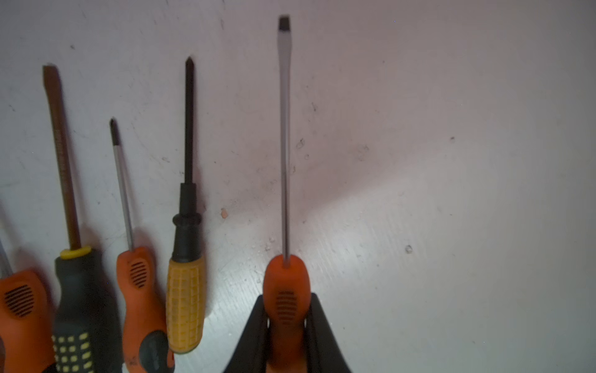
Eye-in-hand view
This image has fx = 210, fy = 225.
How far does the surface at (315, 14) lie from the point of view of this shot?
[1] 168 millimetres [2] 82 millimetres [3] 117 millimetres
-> 3
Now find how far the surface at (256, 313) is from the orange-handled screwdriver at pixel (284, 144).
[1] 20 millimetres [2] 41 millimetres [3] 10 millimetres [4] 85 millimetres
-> 4
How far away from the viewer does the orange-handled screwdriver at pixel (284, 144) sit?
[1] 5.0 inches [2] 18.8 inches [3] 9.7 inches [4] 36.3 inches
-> 1
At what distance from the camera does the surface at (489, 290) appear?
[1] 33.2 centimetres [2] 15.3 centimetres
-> 2
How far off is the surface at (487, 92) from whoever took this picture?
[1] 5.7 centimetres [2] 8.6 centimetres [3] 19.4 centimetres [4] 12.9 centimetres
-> 4
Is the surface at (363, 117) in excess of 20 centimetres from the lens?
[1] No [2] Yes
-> 1
